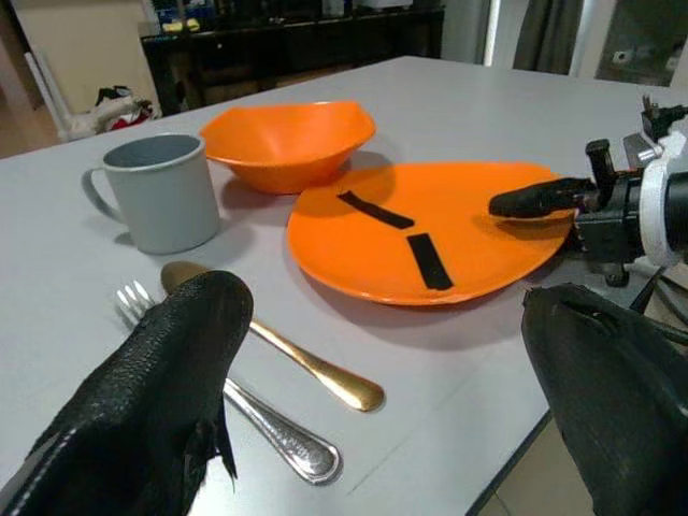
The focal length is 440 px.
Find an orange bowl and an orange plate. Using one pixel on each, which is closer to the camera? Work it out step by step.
Orange bowl: pixel (285, 149), depth ~ 51.7 cm
Orange plate: pixel (355, 253), depth ~ 34.4 cm
Depths: 34.4 < 51.7
Closer: orange plate
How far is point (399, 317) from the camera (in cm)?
28.7
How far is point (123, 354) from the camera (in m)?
0.066
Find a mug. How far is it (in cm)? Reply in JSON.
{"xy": [158, 176], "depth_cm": 32.6}
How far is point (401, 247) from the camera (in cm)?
34.5
